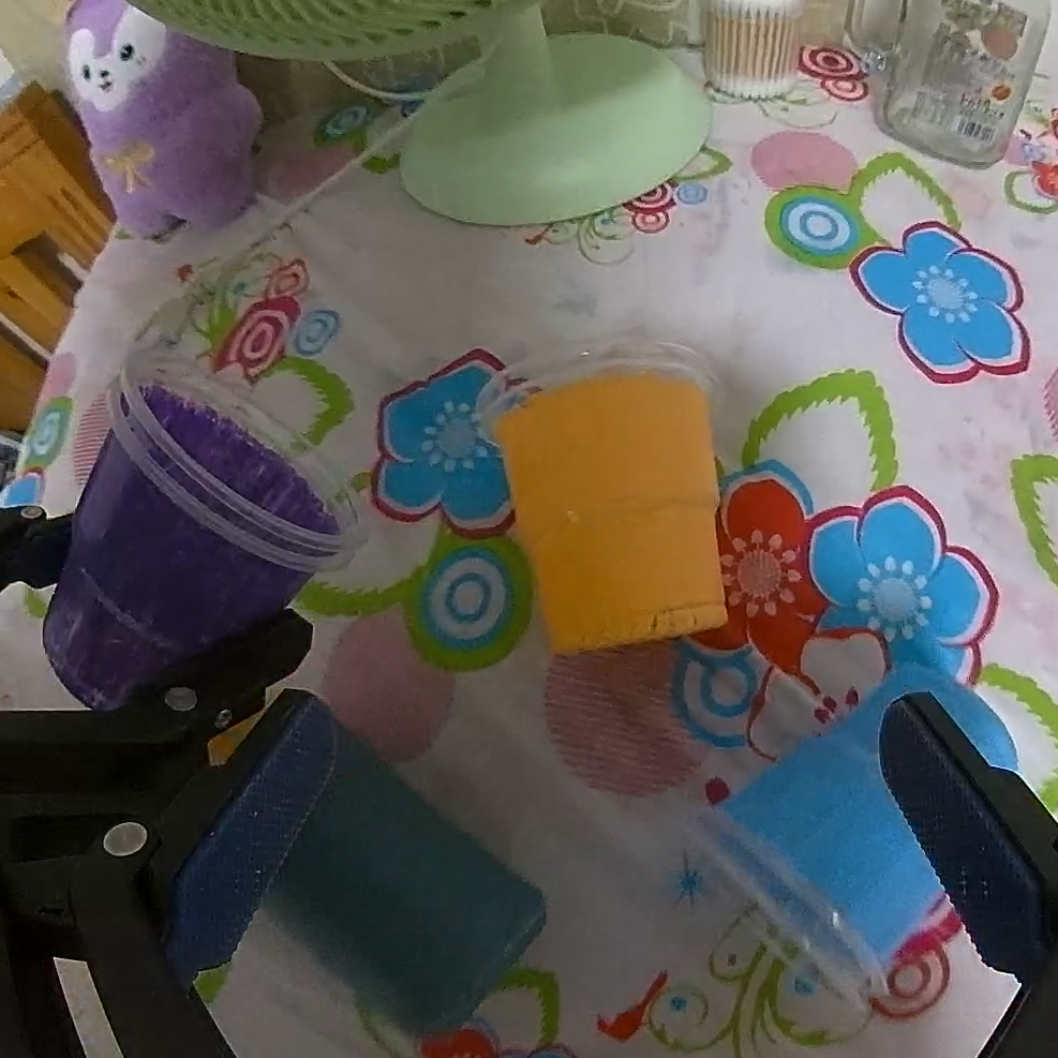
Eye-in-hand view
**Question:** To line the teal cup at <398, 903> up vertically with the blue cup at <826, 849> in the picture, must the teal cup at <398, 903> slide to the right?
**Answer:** yes

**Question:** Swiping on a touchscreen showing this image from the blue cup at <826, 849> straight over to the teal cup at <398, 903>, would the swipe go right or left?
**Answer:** left

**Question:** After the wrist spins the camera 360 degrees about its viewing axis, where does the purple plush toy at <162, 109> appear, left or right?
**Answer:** left

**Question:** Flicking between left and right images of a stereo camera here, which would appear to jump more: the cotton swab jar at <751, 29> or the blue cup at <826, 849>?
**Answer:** the blue cup

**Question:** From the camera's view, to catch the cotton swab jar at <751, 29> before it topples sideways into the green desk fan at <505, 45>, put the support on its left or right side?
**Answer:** left

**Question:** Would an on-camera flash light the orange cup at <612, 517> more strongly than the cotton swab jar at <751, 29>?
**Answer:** yes

